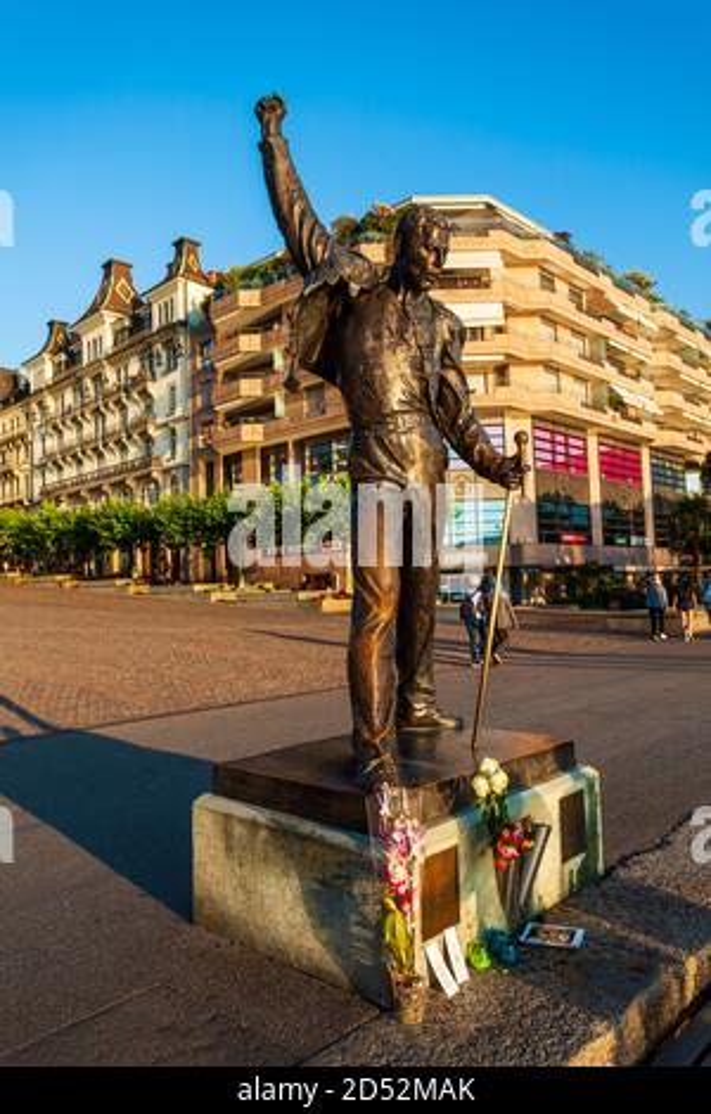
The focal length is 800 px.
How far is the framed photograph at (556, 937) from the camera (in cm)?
296.1
